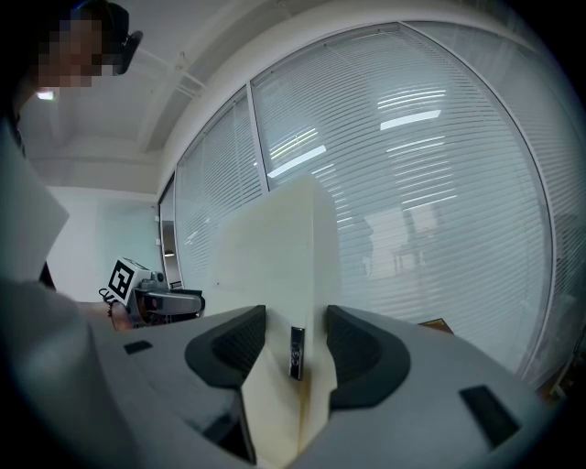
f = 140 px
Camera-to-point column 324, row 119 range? 16.5 in
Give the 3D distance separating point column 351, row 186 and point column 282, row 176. 10.2 in
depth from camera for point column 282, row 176 19.9 in
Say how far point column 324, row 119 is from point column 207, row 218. 31.4 in
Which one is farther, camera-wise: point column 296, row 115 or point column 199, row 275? Point column 199, row 275
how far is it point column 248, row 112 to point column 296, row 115 14.2 in
